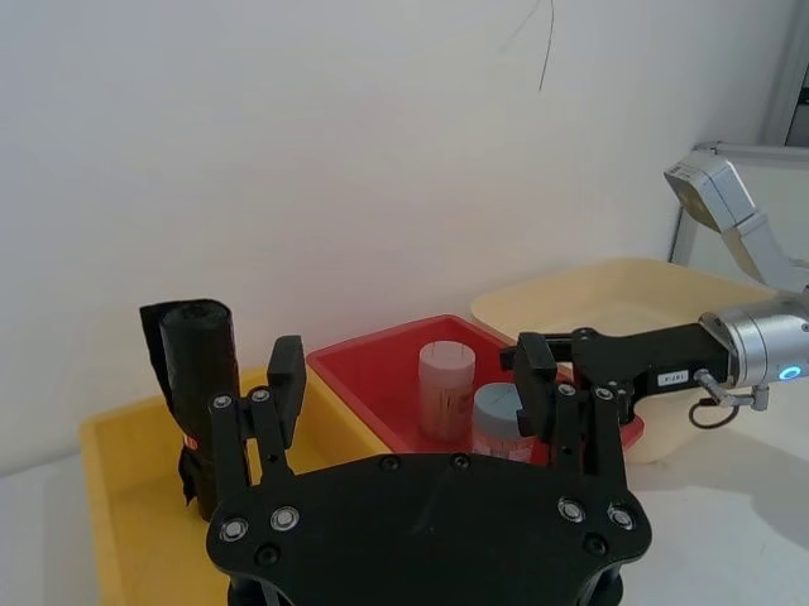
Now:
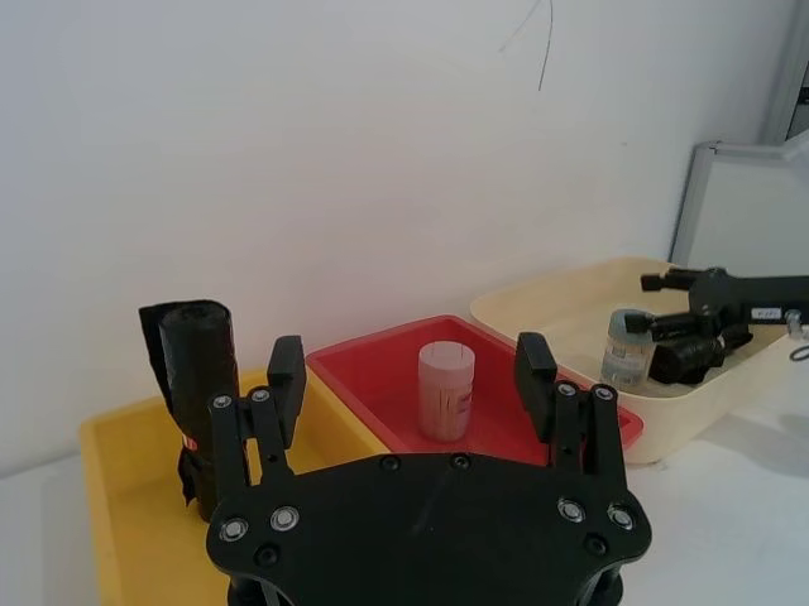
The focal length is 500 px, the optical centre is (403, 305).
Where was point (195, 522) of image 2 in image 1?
[195, 521]
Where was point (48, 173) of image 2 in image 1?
[49, 172]
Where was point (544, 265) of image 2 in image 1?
[544, 265]
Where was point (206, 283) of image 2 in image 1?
[205, 282]
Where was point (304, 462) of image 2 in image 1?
[304, 462]
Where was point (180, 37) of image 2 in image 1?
[181, 36]
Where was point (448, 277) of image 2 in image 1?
[448, 276]
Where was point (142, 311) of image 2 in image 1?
[142, 310]
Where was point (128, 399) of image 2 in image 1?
[128, 398]
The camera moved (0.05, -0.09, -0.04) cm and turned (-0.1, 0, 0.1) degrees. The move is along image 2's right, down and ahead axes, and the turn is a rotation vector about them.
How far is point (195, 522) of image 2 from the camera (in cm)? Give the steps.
In image 1: (195, 521)
Lens distortion: small
With the camera's turn undone = (195, 521) rotated by (0.1, 0, -0.1) degrees = (196, 520)
Parallax in y = 520 − 522 = -2 px, too small to triangulate
Estimated depth ≈ 40.3 cm
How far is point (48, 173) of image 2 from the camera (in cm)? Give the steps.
In image 1: (49, 172)
Lens distortion: small
With the camera's turn undone = (49, 172) rotated by (0.1, 0, -0.1) degrees = (49, 172)
Parallax in x = 49 − 48 = 1 px, too small to triangulate
Estimated depth ≈ 38.4 cm
